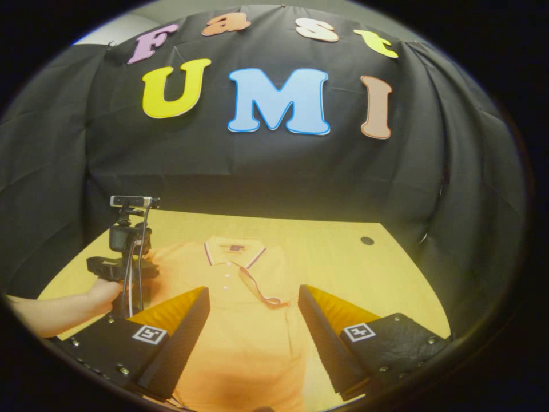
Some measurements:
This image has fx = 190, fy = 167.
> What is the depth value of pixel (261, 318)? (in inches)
11.6 in
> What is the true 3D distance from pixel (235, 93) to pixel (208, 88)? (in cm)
10.9 cm
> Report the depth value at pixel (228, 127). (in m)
0.567 m
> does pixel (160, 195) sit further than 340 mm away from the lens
yes
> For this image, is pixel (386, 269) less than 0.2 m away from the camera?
no
